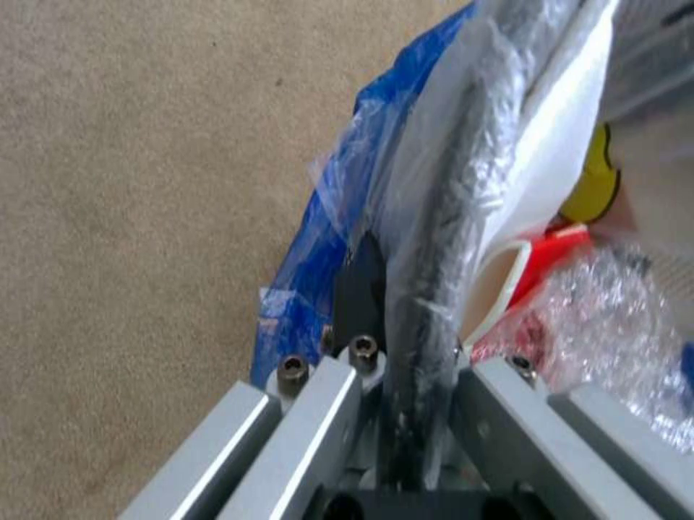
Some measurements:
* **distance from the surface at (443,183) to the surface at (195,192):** 34 cm.
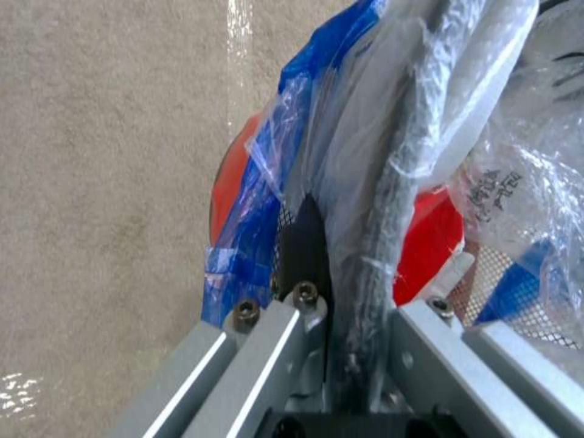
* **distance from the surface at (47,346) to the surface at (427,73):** 43 cm.
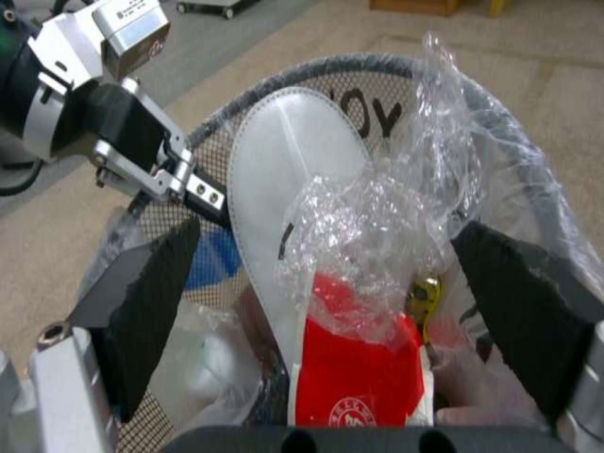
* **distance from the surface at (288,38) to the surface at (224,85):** 40 cm.
